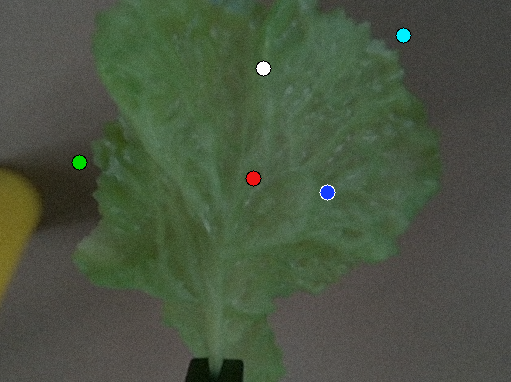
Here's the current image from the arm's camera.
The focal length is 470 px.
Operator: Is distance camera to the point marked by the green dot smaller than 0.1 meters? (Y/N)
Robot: N
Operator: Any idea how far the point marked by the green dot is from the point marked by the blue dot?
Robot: about 0.167 meters
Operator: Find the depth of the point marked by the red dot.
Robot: about 0.127 meters
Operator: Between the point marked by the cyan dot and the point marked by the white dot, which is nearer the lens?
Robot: the point marked by the white dot
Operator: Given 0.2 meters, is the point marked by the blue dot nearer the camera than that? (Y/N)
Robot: Y
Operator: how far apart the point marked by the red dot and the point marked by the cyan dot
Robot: about 0.163 meters
